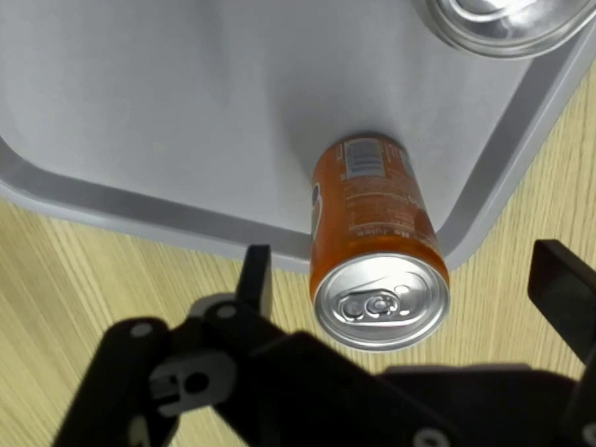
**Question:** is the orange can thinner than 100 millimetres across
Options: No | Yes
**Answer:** Yes

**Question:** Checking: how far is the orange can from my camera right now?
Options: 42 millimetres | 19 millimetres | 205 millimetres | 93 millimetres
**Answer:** 205 millimetres

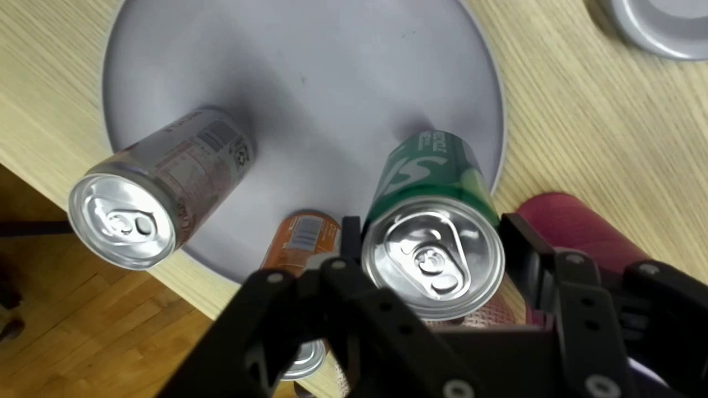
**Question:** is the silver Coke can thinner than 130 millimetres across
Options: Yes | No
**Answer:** Yes

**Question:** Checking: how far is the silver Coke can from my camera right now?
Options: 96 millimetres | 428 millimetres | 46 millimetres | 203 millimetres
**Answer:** 203 millimetres

